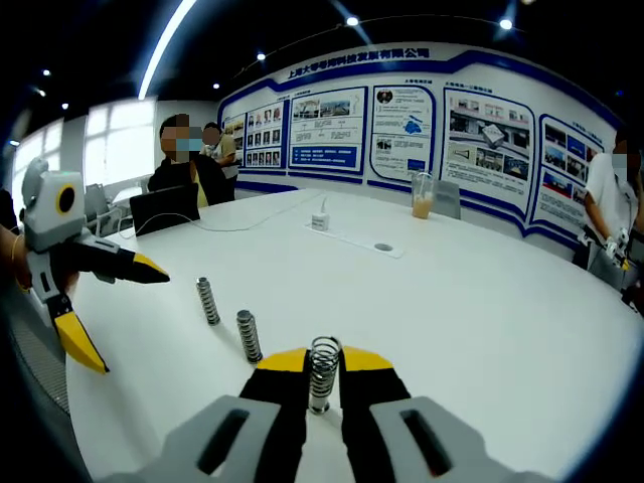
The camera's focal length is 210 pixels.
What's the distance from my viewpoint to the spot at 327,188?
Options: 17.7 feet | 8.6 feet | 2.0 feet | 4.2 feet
8.6 feet
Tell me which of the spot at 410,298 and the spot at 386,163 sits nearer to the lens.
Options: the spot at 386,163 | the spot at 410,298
the spot at 410,298
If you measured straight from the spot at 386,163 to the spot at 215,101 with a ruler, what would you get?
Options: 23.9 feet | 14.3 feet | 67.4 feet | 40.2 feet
14.3 feet
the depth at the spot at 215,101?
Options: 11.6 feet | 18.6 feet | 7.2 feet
11.6 feet
